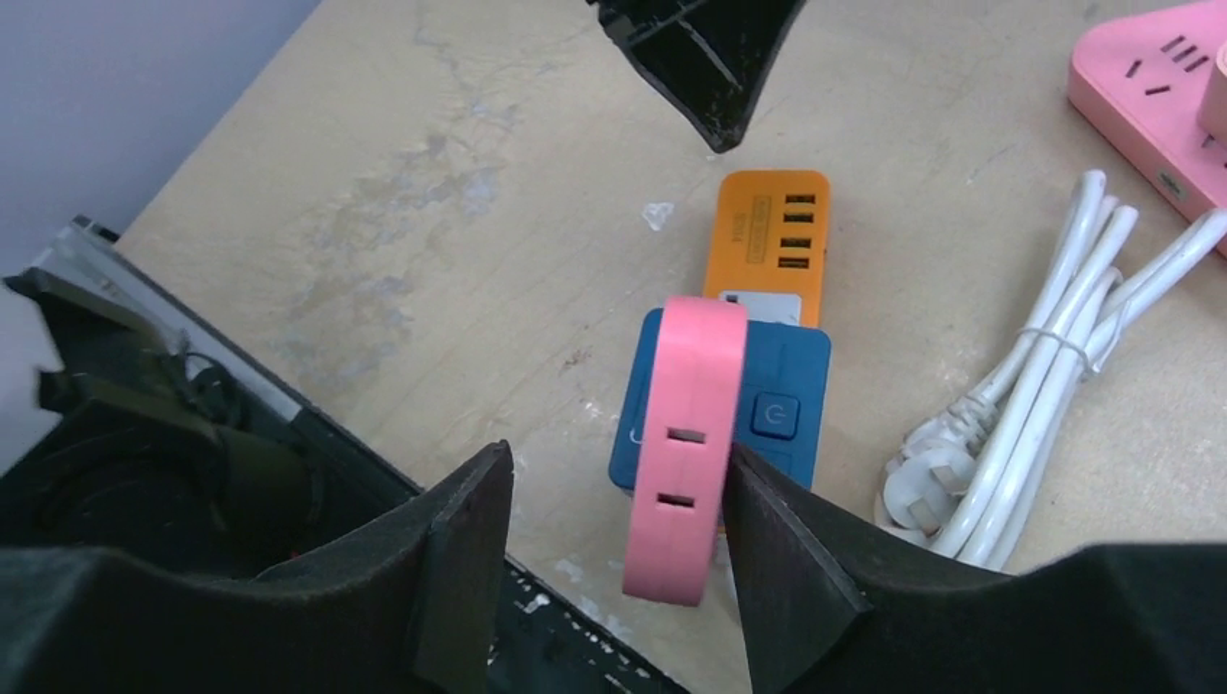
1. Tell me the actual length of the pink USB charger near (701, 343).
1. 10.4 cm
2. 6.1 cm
2.
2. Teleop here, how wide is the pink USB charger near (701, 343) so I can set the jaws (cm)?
1.7 cm
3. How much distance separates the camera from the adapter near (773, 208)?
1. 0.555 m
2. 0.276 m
2.
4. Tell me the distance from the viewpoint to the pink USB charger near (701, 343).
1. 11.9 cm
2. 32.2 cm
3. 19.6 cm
1.
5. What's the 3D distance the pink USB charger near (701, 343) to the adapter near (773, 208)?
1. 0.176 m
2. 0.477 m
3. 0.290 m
1.
